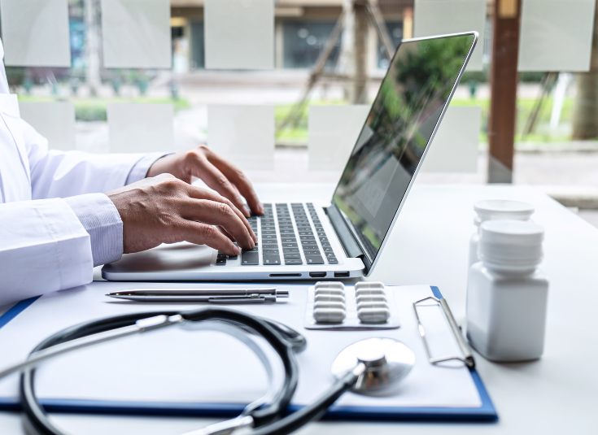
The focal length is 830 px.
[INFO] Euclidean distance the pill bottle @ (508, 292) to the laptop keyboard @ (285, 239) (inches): 10.7
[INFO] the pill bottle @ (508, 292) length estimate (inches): 3.5
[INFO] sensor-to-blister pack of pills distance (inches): 23.6
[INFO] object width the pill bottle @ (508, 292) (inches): 2.0
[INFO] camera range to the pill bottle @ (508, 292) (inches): 20.8
